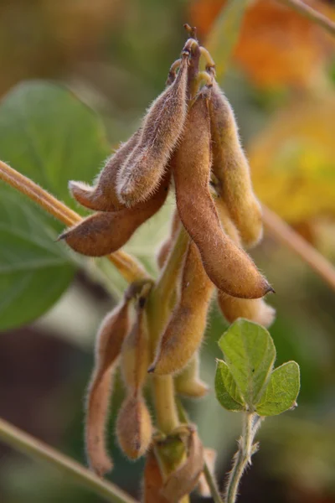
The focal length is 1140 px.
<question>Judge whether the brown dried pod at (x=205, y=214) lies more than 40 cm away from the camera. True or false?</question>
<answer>False</answer>
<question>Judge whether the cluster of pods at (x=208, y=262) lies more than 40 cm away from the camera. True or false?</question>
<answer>False</answer>
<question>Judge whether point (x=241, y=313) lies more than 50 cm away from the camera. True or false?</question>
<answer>False</answer>
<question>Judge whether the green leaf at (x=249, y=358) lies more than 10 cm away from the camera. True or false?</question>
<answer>True</answer>
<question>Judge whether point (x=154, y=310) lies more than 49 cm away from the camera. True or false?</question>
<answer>False</answer>
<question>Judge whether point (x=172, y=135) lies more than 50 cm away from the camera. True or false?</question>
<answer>False</answer>
